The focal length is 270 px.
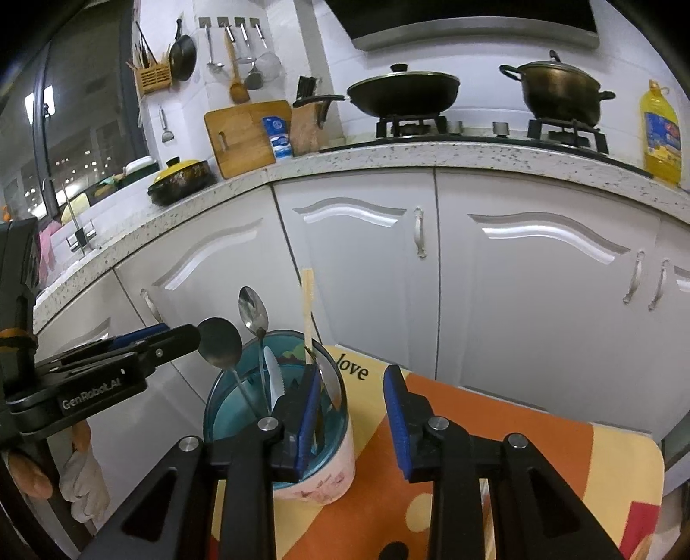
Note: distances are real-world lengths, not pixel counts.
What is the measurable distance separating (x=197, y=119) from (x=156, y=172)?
273mm

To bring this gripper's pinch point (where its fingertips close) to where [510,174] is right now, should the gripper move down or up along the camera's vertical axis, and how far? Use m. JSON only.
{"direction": "up", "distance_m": 0.248}

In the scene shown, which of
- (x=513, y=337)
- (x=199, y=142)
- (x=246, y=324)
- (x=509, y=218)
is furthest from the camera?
(x=199, y=142)

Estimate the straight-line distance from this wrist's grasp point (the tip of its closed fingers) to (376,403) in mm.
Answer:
198

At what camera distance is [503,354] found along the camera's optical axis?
21.39 inches

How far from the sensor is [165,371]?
0.523 metres

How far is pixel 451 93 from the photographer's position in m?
0.484

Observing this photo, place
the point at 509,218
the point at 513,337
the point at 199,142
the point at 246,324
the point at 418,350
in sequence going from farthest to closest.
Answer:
the point at 199,142, the point at 418,350, the point at 513,337, the point at 509,218, the point at 246,324

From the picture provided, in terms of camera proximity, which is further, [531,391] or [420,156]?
[531,391]

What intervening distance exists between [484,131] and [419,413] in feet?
3.288

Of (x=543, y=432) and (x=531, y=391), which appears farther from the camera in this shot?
(x=531, y=391)

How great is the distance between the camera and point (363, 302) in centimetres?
73.2

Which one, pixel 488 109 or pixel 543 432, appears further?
pixel 488 109

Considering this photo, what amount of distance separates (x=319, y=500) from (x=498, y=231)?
47.5 cm

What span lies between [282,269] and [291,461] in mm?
745

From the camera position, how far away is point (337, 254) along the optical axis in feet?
2.236

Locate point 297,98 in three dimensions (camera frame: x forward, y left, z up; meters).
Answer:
(0.775, 0.190, 0.795)

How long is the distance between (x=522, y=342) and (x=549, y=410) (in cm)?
26.9

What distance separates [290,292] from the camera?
82.8 centimetres

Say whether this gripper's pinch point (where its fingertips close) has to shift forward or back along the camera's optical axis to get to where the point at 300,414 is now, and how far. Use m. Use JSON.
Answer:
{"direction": "back", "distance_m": 0.038}

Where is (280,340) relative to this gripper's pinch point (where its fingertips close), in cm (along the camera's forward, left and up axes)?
(8.4, 5.6, 0.8)

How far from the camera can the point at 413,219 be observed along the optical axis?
49.4 cm

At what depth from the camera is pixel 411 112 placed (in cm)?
55.2

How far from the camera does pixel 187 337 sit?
15.1cm

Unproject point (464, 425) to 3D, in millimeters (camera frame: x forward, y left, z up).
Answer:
(254, -131, -134)

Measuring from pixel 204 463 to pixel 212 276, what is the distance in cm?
61.1

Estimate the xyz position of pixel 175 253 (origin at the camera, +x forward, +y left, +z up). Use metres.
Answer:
(0.494, 0.383, 0.118)
